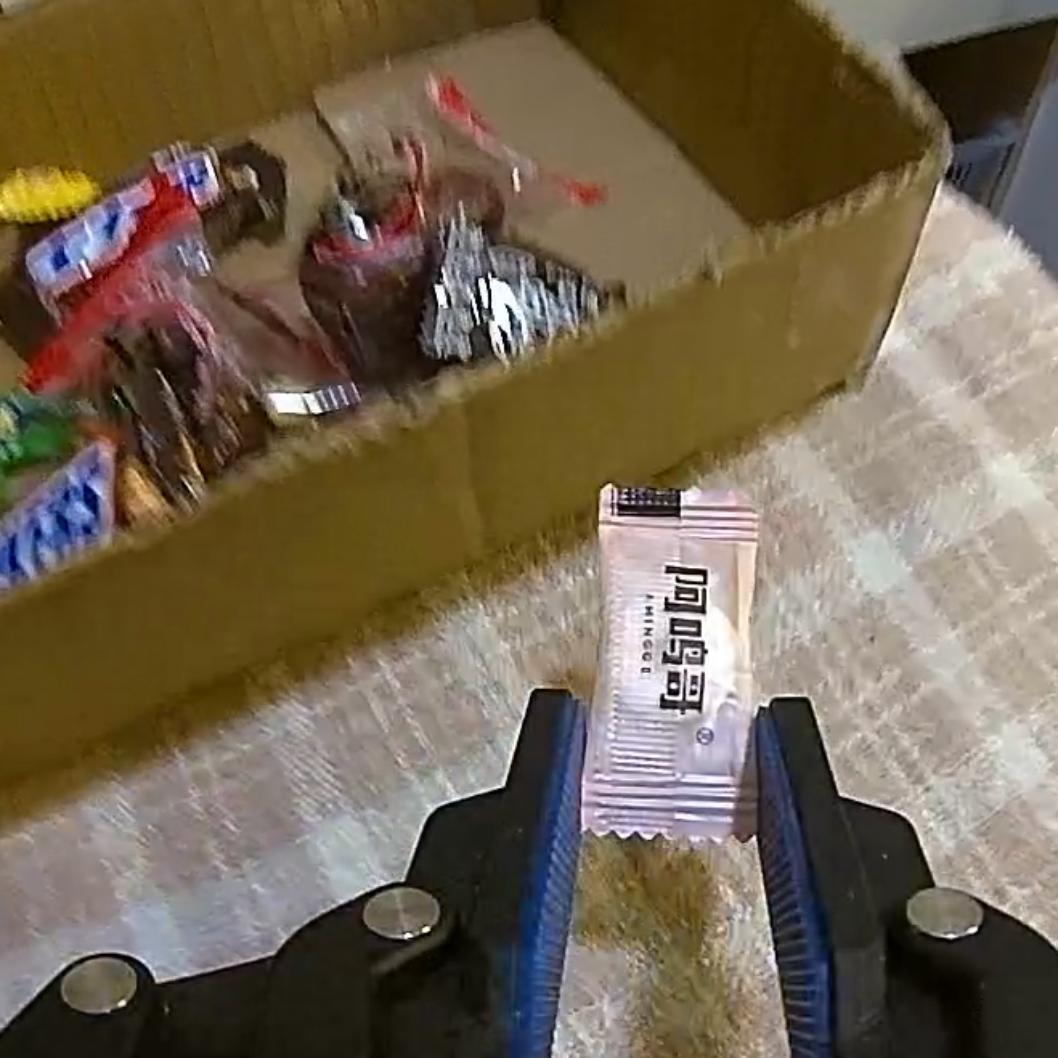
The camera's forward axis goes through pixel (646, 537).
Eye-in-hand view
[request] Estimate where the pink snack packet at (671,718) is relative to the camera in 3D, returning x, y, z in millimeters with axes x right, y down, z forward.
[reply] [2, 33, 135]
